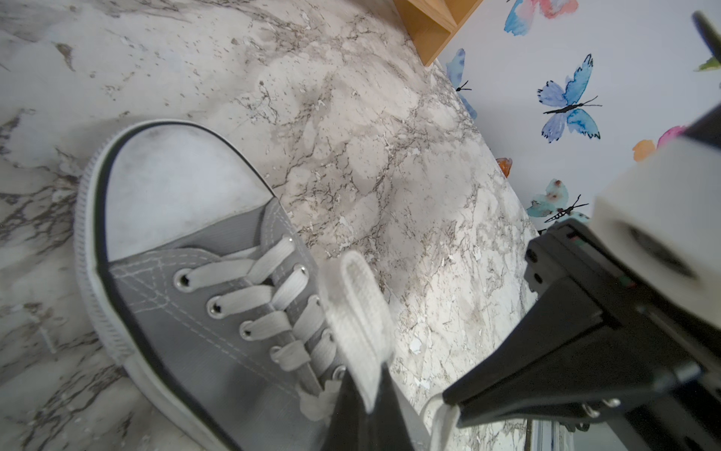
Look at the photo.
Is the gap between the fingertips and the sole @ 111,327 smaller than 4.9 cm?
no
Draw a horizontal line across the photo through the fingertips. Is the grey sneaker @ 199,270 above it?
yes
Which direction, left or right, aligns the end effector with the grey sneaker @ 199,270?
left
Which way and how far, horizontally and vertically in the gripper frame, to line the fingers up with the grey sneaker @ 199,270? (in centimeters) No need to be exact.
7 to the left, 3 up
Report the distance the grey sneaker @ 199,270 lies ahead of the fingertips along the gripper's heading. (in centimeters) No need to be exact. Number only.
2
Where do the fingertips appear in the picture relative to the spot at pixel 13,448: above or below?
above
